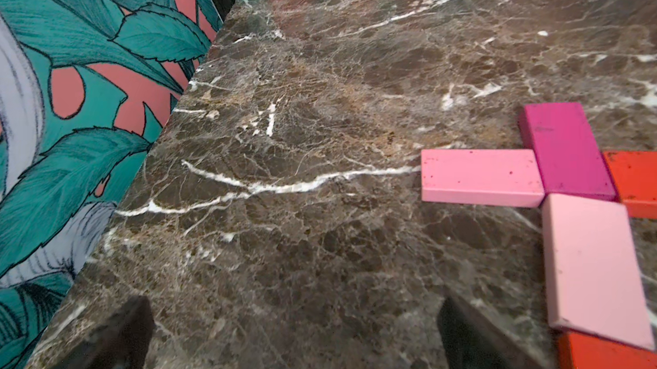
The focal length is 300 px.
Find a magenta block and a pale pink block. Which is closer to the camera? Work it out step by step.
Magenta block: at (558, 136), depth ≈ 17.5 cm
Pale pink block: at (594, 285), depth ≈ 13.3 cm
Depths: 13.3 < 17.5
Closer to the camera: pale pink block
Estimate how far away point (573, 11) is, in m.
0.242
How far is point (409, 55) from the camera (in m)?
0.271
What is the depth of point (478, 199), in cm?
17.5
